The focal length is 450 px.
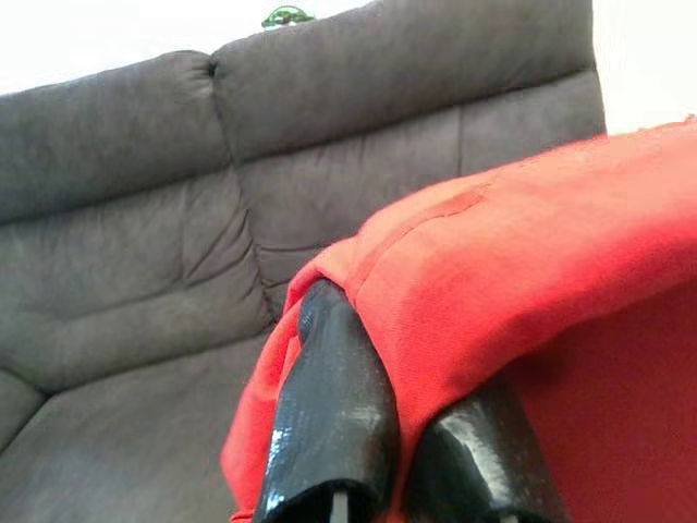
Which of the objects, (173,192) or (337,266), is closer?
(337,266)

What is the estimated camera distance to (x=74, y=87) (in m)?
0.738

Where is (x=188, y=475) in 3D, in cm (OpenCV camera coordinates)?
(-19.9, 26.7, 54.1)

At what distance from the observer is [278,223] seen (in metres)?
0.806

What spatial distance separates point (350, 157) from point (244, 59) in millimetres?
241

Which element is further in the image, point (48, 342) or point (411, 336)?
point (48, 342)

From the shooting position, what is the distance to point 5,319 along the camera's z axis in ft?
2.589

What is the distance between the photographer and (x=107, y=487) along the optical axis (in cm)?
54.9

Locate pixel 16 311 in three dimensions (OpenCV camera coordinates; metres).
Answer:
(-0.601, 0.093, 0.789)

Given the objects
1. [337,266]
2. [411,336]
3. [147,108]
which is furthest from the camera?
[147,108]

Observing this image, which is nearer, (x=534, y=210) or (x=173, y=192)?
(x=534, y=210)

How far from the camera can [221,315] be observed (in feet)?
2.678

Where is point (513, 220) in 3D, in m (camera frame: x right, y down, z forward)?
(0.024, -0.006, 0.064)

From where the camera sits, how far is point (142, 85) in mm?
735

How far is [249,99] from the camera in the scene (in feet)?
2.459

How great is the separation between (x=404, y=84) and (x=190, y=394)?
0.619 metres

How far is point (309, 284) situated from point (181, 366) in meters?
0.762

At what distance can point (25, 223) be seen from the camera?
788mm

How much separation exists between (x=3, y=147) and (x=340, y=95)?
1.857ft

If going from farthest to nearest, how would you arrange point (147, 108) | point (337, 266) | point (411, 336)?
point (147, 108)
point (337, 266)
point (411, 336)

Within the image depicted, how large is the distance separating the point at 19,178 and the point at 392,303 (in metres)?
0.899

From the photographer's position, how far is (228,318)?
0.818m

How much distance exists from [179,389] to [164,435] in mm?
114
